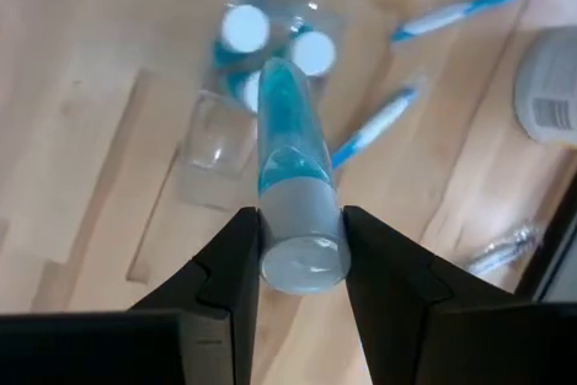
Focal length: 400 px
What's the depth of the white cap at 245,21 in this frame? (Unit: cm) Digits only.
19.6

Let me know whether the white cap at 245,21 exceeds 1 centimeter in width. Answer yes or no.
Yes

